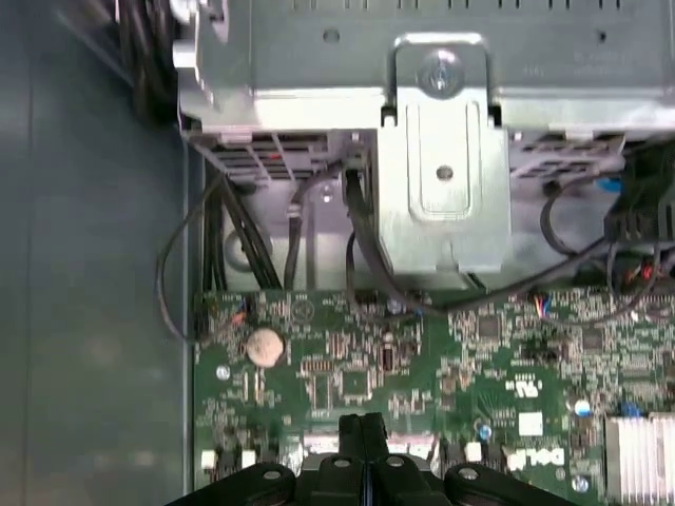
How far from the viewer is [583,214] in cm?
25.0

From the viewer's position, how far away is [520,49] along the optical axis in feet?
0.51

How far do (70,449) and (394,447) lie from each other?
0.521 feet

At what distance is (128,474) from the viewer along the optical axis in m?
0.17

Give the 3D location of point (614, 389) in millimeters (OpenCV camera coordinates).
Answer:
(156, 73, 232)

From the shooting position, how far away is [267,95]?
0.506 feet

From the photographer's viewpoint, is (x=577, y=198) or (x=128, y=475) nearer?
(x=128, y=475)

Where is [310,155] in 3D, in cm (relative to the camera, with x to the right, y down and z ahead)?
(-1.2, -4.7, 19.2)

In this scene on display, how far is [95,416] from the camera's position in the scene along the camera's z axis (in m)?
0.14

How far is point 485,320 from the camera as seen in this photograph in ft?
0.76

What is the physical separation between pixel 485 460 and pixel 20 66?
0.25 meters

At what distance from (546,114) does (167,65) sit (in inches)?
5.52

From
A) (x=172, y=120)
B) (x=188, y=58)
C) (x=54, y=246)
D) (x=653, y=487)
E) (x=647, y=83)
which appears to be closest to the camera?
(x=188, y=58)

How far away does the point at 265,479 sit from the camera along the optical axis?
10.4 centimetres

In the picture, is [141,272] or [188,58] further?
[141,272]

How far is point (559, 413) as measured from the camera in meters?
0.23

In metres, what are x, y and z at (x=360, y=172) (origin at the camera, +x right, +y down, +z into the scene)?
(0.010, -0.036, 0.177)

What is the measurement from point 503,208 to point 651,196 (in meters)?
0.07

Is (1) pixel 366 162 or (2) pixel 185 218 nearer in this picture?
(1) pixel 366 162

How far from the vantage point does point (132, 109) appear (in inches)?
6.67

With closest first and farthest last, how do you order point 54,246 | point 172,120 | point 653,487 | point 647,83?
point 54,246 → point 647,83 → point 172,120 → point 653,487

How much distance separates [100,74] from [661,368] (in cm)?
30.8

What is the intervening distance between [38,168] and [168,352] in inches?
4.46
